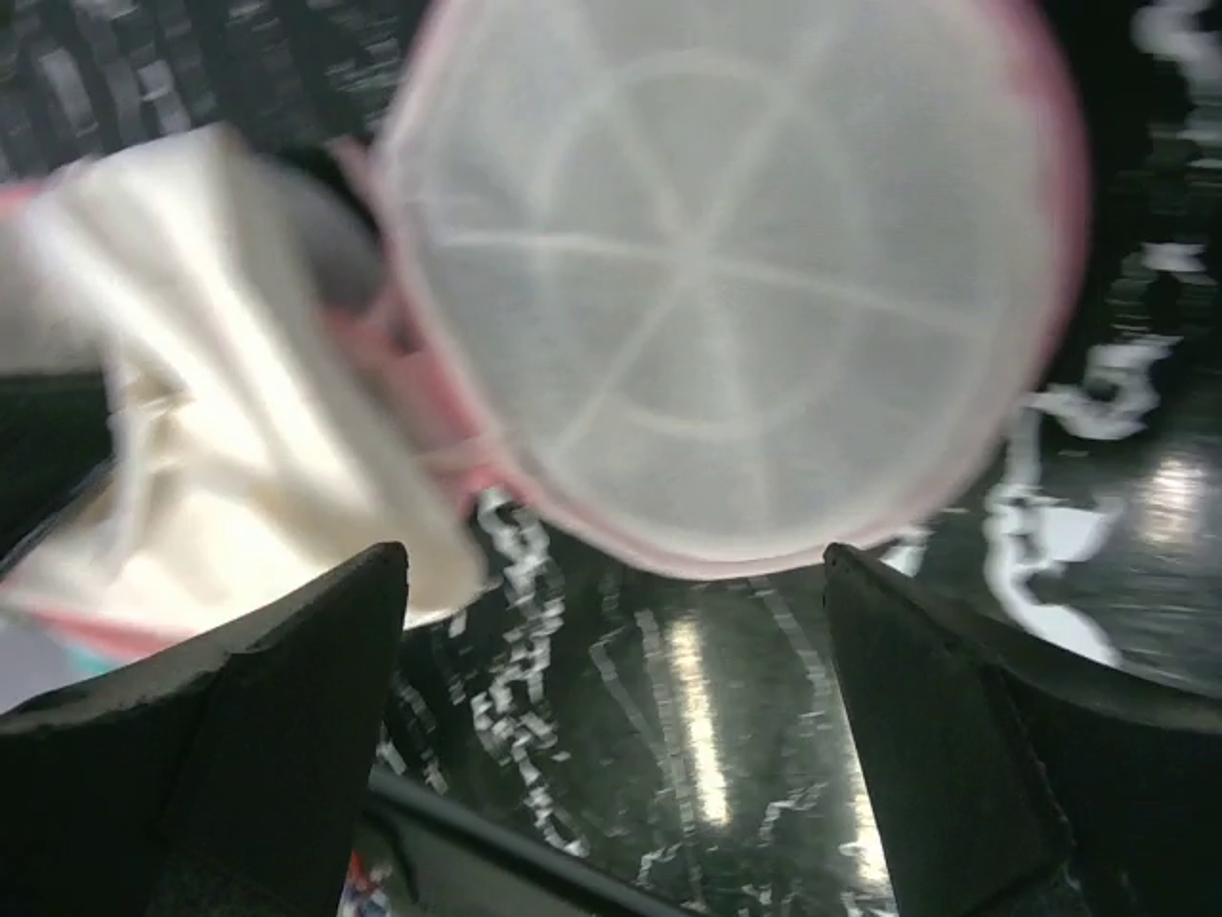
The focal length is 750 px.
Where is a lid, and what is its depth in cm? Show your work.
Location: (736, 258)
Edges: (403, 289), (1075, 289)
Apparent span = 1075 - 403 = 672 px
Physical span ≈ 17.4 cm
Distance from the camera = focal length * physical span / apparent span = 750 * 17.4 / 672 = 19.4 cm
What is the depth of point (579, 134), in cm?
18.6
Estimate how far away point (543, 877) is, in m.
0.375
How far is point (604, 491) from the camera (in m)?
0.231
